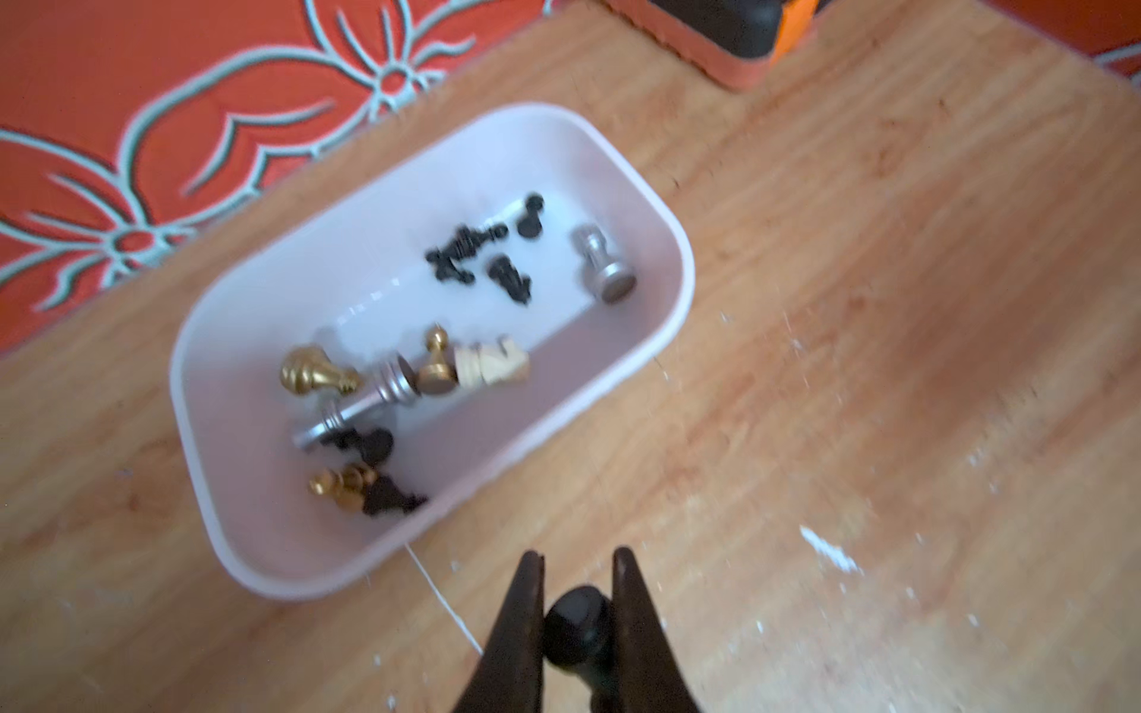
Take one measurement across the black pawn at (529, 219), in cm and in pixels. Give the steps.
Real span ≈ 3.1 cm
Edges: (528, 239), (532, 194)
Apparent span = √((532 − 528)² + (239 − 194)²) = 45 px
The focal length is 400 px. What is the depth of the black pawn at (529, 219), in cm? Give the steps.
Depth = focal length × real span / apparent span = 400 × 3.1 / 45 = 27.6 cm
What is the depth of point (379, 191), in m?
0.222
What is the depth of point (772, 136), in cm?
29.0
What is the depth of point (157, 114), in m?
0.269
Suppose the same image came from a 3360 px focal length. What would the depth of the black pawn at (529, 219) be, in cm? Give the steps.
Depth = focal length × real span / apparent span = 3360 × 3.1 / 45 = 231.5 cm
